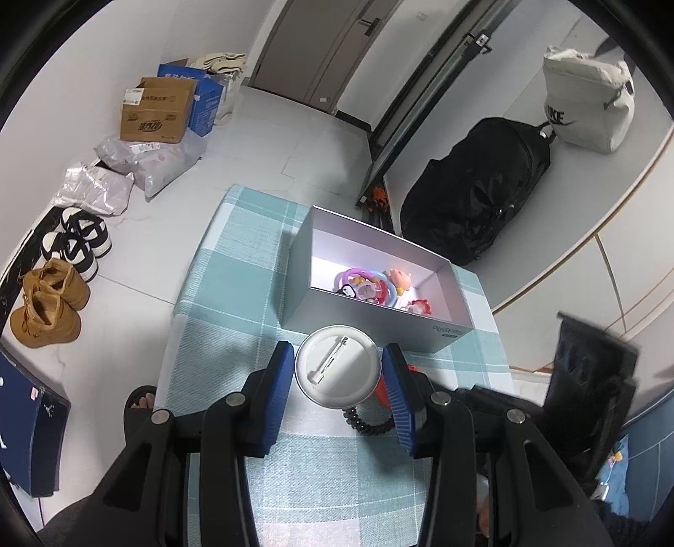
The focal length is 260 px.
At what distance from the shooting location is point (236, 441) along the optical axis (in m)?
0.060

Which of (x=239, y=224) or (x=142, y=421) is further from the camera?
(x=239, y=224)

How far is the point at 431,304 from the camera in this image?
305mm

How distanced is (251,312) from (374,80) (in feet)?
7.901

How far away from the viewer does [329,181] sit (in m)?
1.239

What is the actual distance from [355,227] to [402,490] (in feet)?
0.824

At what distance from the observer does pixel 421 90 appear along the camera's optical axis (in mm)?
1371

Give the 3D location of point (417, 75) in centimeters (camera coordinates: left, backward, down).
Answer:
(-62.4, -143.6, -163.1)

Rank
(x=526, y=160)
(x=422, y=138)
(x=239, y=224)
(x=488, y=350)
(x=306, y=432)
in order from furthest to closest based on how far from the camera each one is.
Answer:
(x=422, y=138), (x=526, y=160), (x=488, y=350), (x=239, y=224), (x=306, y=432)

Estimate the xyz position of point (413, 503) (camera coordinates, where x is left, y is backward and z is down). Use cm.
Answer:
(-6.8, -16.1, 19.0)

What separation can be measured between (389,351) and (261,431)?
6.4 centimetres

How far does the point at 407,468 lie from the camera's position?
183mm

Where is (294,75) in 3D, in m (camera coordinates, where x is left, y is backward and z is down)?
(0.367, -1.698, -1.867)

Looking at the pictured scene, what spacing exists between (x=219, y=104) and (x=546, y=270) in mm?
1448

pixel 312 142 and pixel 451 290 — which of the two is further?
pixel 312 142

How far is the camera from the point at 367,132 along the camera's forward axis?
6.939ft

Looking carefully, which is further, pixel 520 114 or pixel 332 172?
pixel 332 172

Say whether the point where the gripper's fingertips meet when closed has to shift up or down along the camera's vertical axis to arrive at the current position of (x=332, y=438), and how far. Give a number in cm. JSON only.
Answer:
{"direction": "down", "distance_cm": 8.2}

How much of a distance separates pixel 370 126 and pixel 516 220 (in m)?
2.079

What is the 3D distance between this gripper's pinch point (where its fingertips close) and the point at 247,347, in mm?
92

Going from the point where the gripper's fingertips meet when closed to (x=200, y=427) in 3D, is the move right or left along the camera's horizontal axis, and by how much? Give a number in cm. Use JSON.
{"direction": "left", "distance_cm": 4.3}

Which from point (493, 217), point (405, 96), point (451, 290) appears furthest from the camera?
point (405, 96)

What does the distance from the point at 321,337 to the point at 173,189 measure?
94.7cm

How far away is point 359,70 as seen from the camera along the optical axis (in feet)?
5.431

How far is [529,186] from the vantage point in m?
0.412

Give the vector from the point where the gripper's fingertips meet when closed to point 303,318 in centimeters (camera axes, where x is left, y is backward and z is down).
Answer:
(2.6, -7.0, -1.0)

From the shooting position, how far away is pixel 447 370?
275 millimetres
